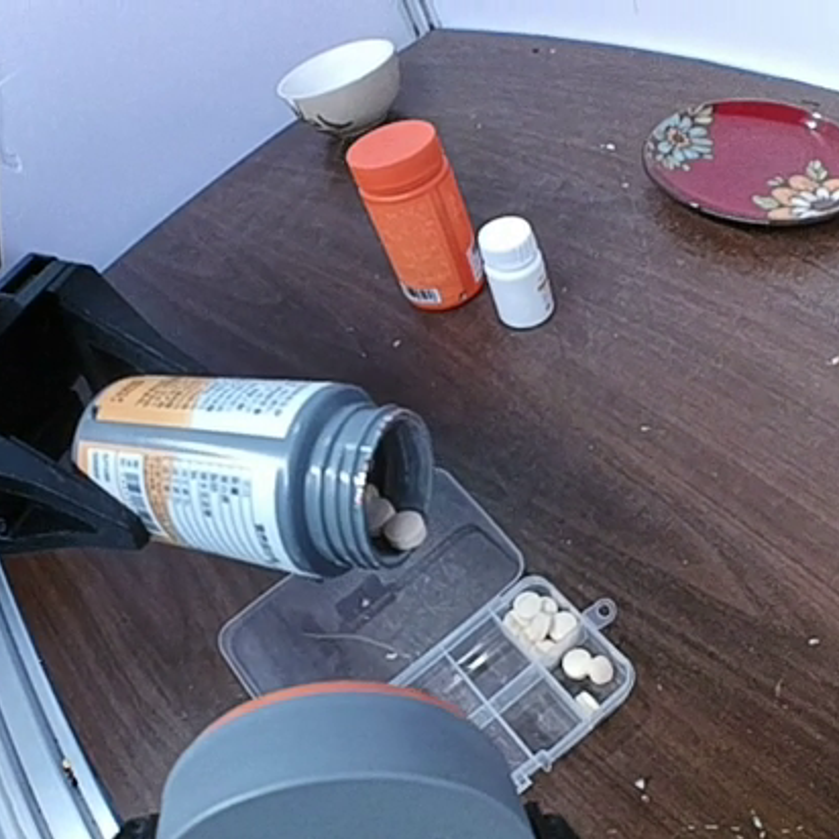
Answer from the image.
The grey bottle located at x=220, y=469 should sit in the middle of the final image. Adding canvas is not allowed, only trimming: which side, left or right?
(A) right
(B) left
A

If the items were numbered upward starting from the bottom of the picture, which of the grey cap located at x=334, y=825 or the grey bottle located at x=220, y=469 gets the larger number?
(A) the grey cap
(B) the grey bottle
B

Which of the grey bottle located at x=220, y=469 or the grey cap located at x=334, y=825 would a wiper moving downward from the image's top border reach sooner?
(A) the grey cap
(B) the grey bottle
B

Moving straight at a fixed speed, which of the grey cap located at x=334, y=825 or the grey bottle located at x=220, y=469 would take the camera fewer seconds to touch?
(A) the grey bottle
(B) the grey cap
B

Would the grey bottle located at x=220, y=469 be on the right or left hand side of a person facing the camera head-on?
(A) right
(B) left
A

